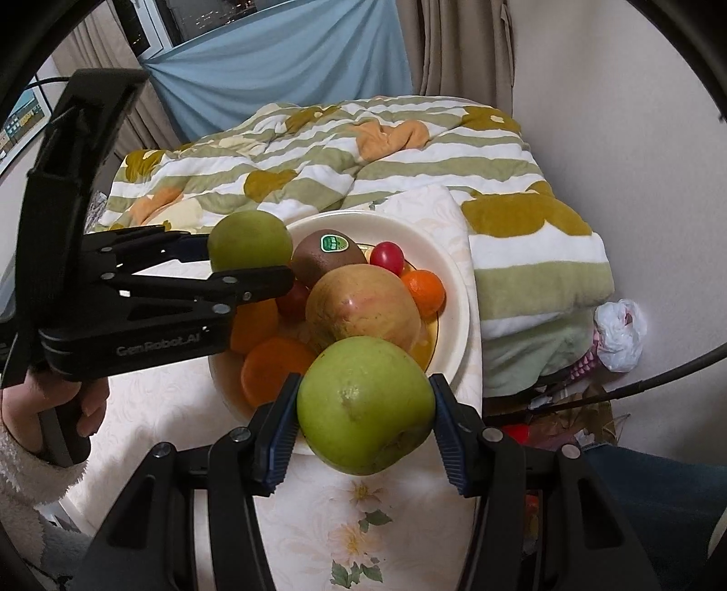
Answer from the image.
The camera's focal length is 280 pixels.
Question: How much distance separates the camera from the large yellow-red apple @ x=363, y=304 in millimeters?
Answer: 144 millimeters

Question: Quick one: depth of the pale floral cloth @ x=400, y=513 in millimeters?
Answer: 148 millimeters

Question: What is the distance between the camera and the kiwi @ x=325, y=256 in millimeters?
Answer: 204 millimeters

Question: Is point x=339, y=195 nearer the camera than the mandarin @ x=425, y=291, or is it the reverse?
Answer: the mandarin @ x=425, y=291

